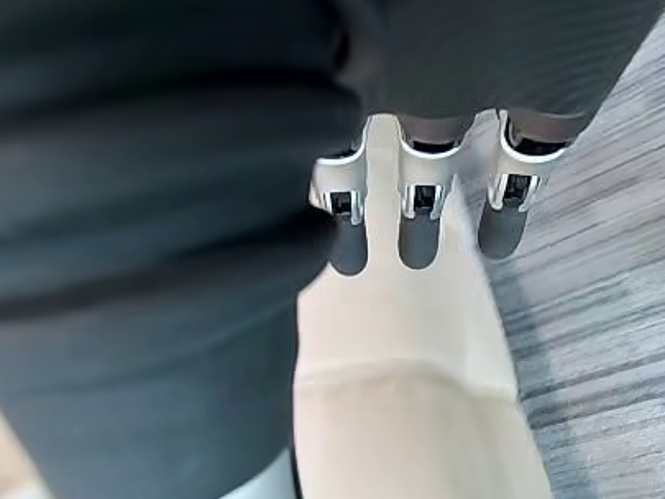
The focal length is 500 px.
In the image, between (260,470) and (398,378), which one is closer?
(260,470)

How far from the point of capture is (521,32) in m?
0.063

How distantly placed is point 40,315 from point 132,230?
1.3 cm

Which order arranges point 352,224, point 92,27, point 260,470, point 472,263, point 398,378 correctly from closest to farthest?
point 92,27 < point 260,470 < point 352,224 < point 398,378 < point 472,263

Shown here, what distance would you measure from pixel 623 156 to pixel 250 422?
68.8cm

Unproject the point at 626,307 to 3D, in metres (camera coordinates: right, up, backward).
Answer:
(0.352, -0.070, -0.560)

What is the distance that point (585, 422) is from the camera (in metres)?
0.550

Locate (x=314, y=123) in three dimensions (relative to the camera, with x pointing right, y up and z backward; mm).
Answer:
(-2, 14, -56)

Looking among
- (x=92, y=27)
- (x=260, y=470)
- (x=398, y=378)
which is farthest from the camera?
(x=398, y=378)

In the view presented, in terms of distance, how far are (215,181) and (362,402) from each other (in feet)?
0.906

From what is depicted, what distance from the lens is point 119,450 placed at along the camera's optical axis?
0.194 feet

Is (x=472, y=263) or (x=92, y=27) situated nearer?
(x=92, y=27)

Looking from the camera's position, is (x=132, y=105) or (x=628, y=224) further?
(x=628, y=224)

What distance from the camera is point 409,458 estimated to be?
29.1cm

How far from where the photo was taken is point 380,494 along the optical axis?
27.9 cm

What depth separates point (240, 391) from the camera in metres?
0.062

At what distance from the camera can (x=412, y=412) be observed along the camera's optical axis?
30.7 centimetres

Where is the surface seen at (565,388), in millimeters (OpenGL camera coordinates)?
(288, -172, -575)

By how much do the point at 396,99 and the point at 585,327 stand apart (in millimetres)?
604

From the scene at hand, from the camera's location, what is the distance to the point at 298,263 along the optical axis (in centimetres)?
6.1

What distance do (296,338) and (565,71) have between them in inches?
2.15

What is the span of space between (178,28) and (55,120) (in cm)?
1.3

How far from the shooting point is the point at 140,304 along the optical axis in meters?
0.053
